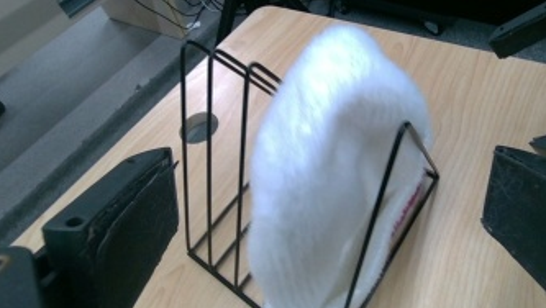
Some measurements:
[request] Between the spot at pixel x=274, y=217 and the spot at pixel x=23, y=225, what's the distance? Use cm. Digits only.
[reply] 131.3
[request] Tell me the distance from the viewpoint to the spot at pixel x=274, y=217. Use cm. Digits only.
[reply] 14.7
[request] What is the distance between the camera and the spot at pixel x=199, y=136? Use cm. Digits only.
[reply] 42.7
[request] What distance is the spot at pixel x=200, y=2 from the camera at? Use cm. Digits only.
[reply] 174.2
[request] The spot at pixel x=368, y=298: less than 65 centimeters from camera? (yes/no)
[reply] Yes.
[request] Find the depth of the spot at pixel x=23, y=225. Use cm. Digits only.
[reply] 117.3
